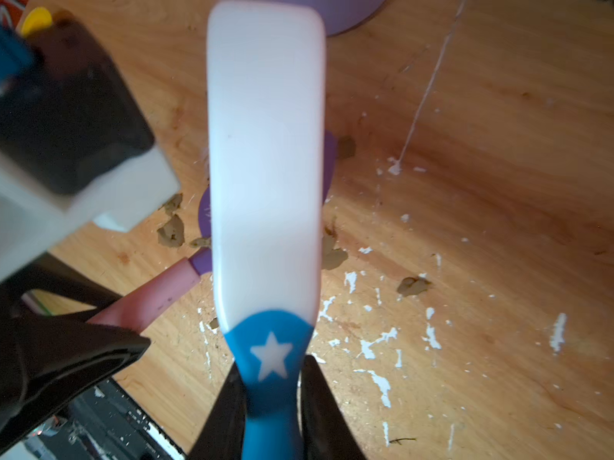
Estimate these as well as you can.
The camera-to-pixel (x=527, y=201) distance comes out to 23.9 cm.
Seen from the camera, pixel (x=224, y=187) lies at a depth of 6.2 cm.
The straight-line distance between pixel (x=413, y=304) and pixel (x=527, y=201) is 12.1 cm.
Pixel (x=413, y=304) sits 24.5 cm from the camera.
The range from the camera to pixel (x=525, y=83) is 24.3 cm.
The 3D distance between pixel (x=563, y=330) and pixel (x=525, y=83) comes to 19.1 cm.
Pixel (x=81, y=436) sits 27.9 cm from the camera.
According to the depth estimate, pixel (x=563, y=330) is 23.1 cm from the camera.
